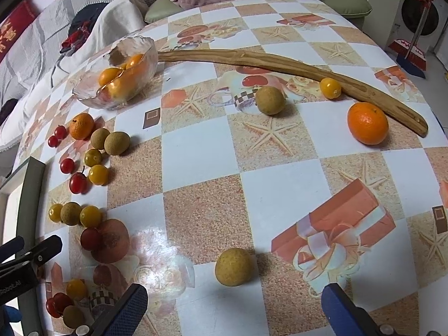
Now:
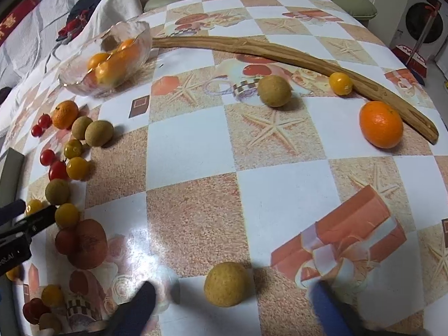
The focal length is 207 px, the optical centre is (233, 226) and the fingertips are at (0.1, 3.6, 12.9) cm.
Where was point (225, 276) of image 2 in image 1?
[232, 258]
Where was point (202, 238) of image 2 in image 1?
[212, 230]
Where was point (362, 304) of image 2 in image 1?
[355, 285]
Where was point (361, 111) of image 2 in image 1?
[349, 112]
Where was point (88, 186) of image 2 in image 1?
[109, 190]
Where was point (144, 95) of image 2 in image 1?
[155, 108]
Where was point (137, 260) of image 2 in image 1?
[156, 251]
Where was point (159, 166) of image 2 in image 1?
[172, 170]
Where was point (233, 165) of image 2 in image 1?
[236, 168]
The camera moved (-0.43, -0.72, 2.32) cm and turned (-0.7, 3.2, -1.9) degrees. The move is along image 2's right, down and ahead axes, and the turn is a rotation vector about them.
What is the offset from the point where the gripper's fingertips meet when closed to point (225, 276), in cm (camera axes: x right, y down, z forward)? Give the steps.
Same point in image 1: (232, 258)
Lens distortion: small
With the camera's turn undone = (232, 258) rotated by (0.7, -3.2, 1.9) degrees = (219, 255)
Disparity in y = 255 − 276 = -21 px
Pixels from centre = 255 − 226 = 29 px
Depth = (focal length × move down − pixels from centre × move ahead) / disparity = (207 × (-0.72) − 29 × 2.32) / (-21) = (-149.04 − 67.28) / (-21) = -216.32 / (-21) = 10.3 cm
Right of the camera = (x − centre x) × depth / focal length = (225 − 233) × 10.3 / 207 = -0.4 cm
Down from the camera = (y − centre y) × depth / focal length = (276 − 226) × 10.3 / 207 = 2.5 cm
Offset = (right, down, depth) − fingertips = (-0.4, 2.5, 10.3) − (0.1, 3.6, 12.9) = (-0.5, -1.1, -2.6) cm
If I closed now, would that point be between the fingertips? maybe
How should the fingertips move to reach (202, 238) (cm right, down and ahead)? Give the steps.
Same point in image 1: (212, 230)
Lens distortion: small
With the camera's turn undone = (212, 230) rotated by (0.7, -3.2, 1.9) degrees = (200, 227)
Disparity in y = 227 − 238 = -11 px
Pixels from centre = 227 − 226 = 1 px
Depth = (focal length × move down − pixels from centre × move ahead) / disparity = (207 × (-0.72) − 1 × 2.32) / (-11) = (-149.04 − 2.32) / (-11) = -151.36 / (-11) = 13.8 cm
Right of the camera = (x − centre x) × depth / focal length = (202 − 233) × 13.8 / 207 = -2.1 cm
Down from the camera = (y − centre y) × depth / focal length = (238 − 226) × 13.8 / 207 = 0.8 cm
Offset = (right, down, depth) − fingertips = (-2.1, 0.8, 13.8) − (0.1, 3.6, 12.9) = (-2.2, -2.8, 0.9) cm
If I closed now, would that point be between the fingertips? no
